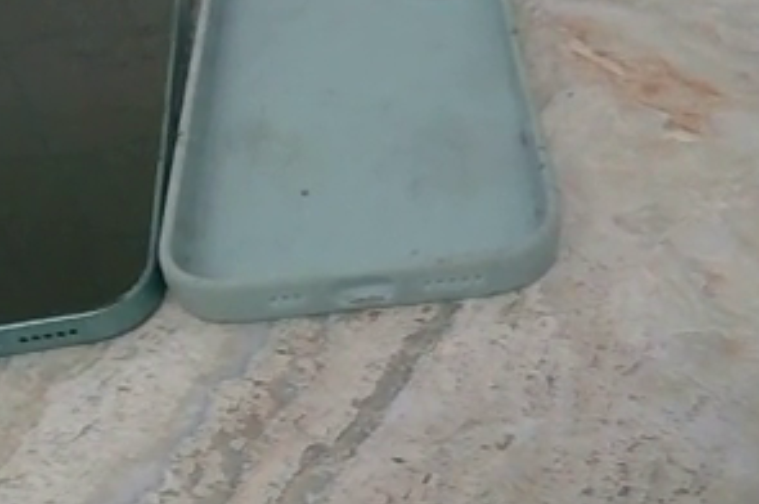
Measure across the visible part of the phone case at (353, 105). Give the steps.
Actual size: about 7.6 cm
Edges: (182, 130), (521, 82)
Size in pixels = sqrt((521 - 182)^2 + (130 - 82)^2) = 342 px
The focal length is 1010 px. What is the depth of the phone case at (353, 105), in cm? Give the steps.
Depth = focal length * actual size / size in pixels = 1010 * 7.6 / 342 = 22.4 cm
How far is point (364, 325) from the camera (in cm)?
18.2
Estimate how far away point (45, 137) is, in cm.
21.2
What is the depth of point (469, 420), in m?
0.165
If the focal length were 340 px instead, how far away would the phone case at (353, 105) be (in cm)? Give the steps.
Depth = focal length * actual size / size in pixels = 340 * 7.6 / 342 = 7.6 cm
